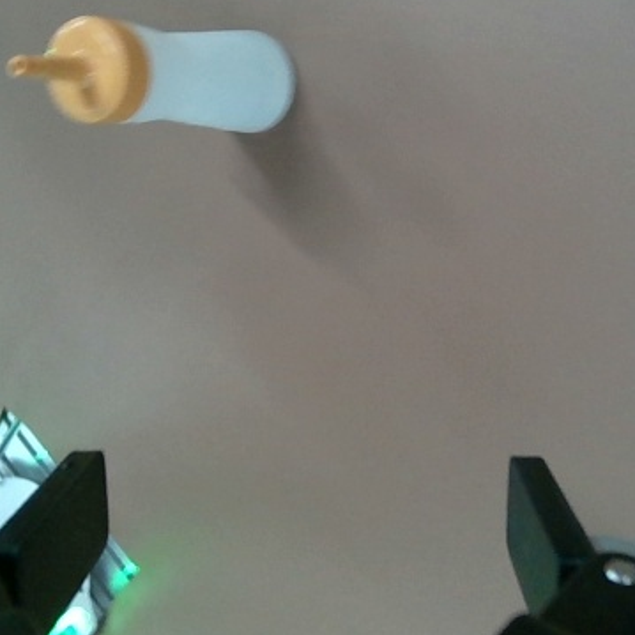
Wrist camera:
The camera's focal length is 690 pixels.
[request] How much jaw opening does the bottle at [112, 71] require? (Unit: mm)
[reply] Around 48 mm, I'd say.
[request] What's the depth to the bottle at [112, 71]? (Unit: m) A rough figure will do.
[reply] About 0.33 m.
